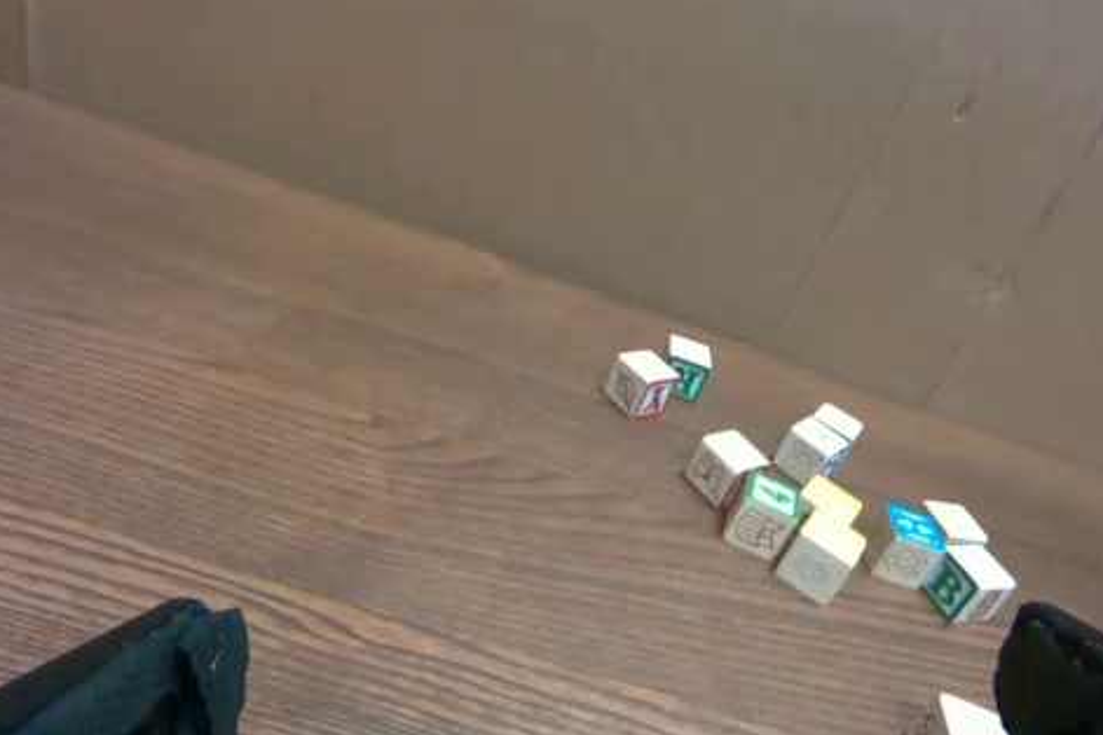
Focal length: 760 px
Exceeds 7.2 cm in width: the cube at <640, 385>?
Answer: No
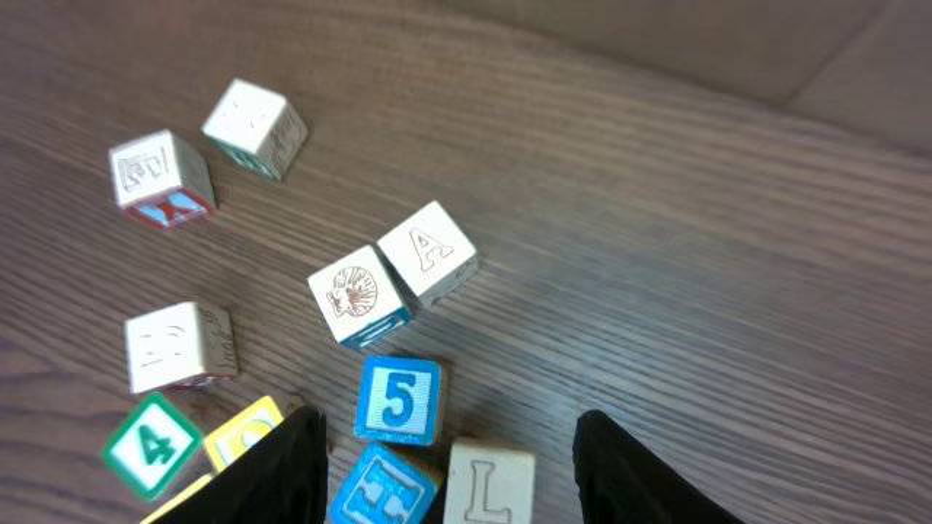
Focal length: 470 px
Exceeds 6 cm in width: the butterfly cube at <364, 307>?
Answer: No
